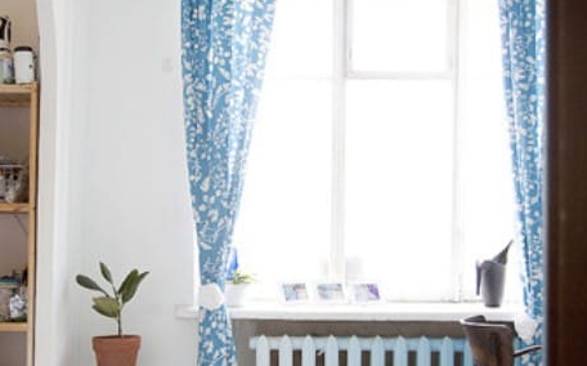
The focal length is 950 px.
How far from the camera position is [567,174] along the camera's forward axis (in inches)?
43.0

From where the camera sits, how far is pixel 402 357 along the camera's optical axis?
14.9ft

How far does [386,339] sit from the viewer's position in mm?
4608

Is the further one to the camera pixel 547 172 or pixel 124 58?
pixel 124 58

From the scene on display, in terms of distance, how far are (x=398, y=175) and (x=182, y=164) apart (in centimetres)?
113

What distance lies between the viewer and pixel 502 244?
16.2 ft

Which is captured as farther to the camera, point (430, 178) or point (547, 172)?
point (430, 178)

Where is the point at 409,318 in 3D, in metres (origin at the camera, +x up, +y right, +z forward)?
(-0.65, 0.55, 4.53)

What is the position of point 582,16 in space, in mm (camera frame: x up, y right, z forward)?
(189, 328, 1086)

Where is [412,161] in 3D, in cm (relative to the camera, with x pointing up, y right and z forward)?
(11, 62, 494)

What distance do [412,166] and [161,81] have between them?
136 cm

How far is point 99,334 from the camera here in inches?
180

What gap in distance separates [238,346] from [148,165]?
1014 mm

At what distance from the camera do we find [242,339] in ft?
15.7

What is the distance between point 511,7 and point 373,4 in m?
0.76

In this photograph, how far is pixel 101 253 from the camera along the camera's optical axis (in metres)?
4.60

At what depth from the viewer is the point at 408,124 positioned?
4.95 m

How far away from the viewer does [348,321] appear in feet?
15.7

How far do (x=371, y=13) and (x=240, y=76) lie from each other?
87 centimetres

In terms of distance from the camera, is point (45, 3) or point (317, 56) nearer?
point (45, 3)

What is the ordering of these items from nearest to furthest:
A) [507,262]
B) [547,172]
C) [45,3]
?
1. [547,172]
2. [45,3]
3. [507,262]

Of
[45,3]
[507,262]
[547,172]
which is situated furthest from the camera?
[507,262]

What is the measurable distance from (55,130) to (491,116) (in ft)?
7.24
